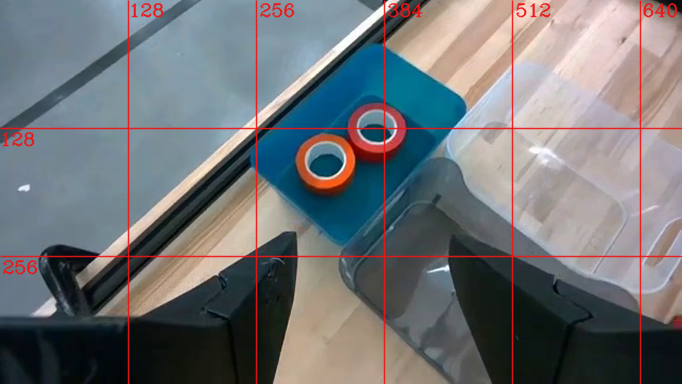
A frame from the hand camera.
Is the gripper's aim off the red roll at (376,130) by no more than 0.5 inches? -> no
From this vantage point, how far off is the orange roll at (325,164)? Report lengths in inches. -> 14.5 inches
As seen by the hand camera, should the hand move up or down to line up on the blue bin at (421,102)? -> up
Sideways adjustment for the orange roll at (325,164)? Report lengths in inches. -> left by 1.2 inches
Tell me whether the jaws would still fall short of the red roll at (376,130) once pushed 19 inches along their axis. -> no
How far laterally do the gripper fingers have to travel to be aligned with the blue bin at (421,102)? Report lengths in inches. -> right by 2.9 inches
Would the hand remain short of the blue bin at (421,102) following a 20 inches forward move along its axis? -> no
